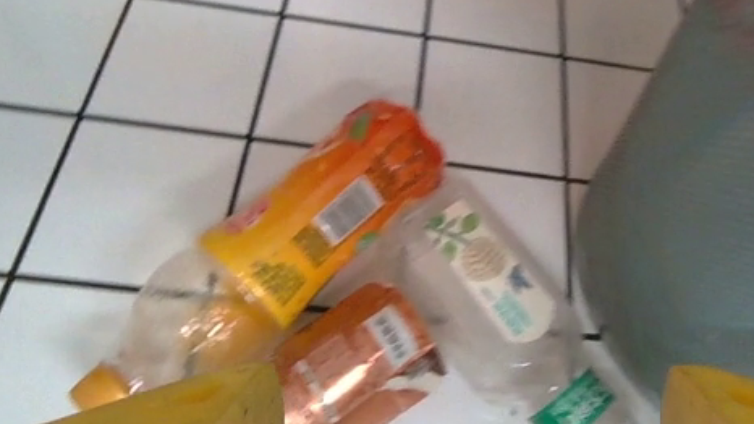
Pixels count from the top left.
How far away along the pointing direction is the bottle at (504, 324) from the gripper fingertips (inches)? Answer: Roughly 6.5 inches.
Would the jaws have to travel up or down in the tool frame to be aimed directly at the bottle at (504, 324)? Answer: Down.
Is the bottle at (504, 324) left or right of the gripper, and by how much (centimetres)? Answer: Right: 1.7 centimetres.
